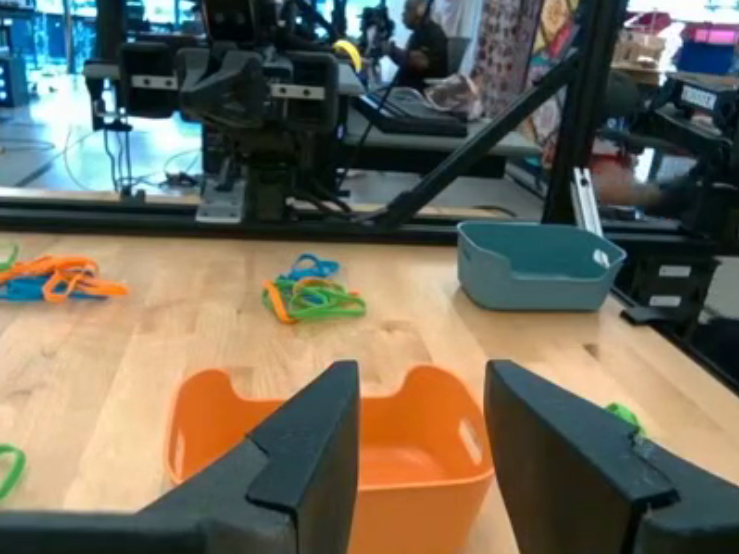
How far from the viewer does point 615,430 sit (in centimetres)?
7.5

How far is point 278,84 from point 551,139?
0.415 meters

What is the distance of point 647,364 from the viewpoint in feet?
1.638

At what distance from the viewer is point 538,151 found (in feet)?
3.407

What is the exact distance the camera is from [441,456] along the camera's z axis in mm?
339

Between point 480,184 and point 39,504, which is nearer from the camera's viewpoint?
point 39,504

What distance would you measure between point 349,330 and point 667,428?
0.252m

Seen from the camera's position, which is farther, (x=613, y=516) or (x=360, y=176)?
(x=360, y=176)

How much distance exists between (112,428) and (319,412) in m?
0.324

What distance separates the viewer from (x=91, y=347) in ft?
1.460

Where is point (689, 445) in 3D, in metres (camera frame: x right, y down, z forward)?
(0.215, 0.113, 0.396)

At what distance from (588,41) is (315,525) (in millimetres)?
718

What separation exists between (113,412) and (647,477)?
37.1cm

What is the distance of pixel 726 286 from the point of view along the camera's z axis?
825 millimetres

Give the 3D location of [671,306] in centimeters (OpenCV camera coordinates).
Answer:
(40.9, 4.1, 80.9)

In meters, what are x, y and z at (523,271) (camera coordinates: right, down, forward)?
(0.168, -0.006, 0.656)

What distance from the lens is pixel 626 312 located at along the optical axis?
0.586 meters

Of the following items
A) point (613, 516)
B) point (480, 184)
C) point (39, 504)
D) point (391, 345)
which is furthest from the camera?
point (480, 184)

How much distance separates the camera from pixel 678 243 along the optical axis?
782 millimetres

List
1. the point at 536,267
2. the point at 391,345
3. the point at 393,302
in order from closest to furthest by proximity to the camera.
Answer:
the point at 391,345, the point at 393,302, the point at 536,267

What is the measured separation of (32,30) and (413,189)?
536.5cm

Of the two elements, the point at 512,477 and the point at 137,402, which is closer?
the point at 512,477

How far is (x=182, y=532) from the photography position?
0.113 ft
